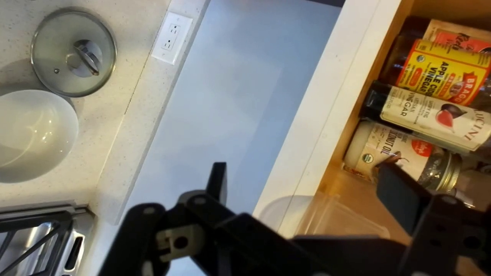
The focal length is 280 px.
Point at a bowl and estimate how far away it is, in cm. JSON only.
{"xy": [38, 116], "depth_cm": 53.8}
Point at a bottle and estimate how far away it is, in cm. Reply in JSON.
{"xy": [450, 125], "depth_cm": 31.3}
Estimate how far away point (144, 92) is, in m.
0.73
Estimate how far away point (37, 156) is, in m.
0.55
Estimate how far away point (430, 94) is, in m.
0.38
